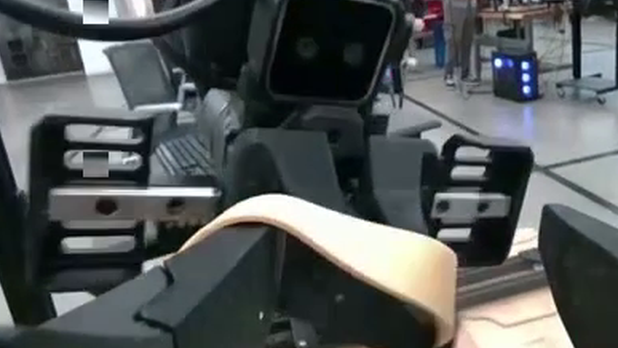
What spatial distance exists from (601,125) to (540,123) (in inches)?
19.45

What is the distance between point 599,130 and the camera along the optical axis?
13.083 feet

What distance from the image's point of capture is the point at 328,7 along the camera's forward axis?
0.597 feet

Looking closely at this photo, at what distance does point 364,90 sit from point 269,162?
62 millimetres

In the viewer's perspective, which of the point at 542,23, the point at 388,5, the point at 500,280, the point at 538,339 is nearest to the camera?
the point at 388,5

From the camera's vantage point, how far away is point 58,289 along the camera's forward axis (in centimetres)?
17.3

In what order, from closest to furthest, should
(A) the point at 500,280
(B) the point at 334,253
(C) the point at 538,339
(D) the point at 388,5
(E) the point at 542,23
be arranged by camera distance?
1. (B) the point at 334,253
2. (D) the point at 388,5
3. (C) the point at 538,339
4. (A) the point at 500,280
5. (E) the point at 542,23

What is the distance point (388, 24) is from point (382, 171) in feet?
0.196

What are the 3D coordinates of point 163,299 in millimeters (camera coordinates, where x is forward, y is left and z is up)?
(68, 18, -16)

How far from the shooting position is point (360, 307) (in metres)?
0.134

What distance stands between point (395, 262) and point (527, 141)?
4257 millimetres

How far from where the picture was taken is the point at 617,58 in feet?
15.840

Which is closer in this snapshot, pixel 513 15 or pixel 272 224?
pixel 272 224

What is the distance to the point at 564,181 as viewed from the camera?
3.280m

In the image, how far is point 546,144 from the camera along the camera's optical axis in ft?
12.710

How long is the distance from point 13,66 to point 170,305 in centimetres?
652.4

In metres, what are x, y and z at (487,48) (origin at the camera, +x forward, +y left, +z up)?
(5.914, -2.134, 1.490)

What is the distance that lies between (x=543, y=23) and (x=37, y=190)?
6.763m

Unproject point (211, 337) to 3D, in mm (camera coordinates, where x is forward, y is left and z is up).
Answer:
(73, 13, -22)

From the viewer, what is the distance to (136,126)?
171mm

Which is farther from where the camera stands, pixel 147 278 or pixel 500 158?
pixel 500 158

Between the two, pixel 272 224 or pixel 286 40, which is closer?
pixel 272 224

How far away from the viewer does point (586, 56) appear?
5481mm
